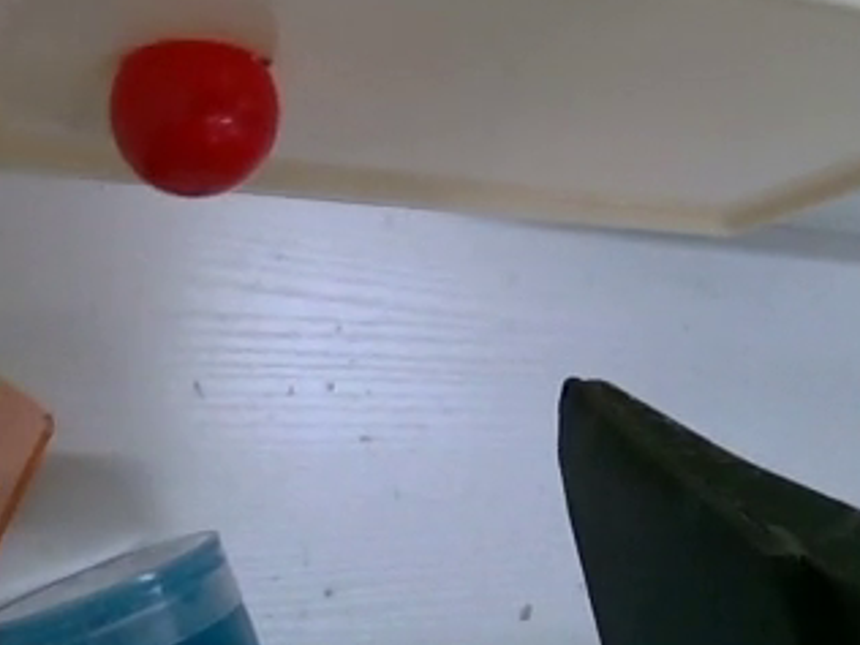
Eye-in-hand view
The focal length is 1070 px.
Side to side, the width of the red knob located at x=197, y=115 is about 0.019 meters.
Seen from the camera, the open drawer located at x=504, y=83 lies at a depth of 0.128 meters.
